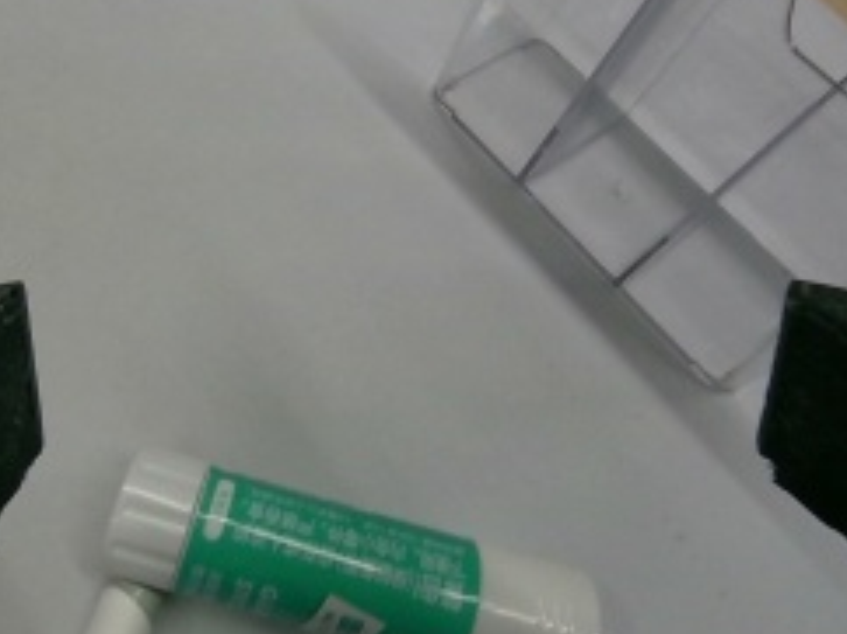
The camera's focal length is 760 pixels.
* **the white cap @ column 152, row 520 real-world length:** 2.5 cm
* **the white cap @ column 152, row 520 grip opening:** 1.4 cm
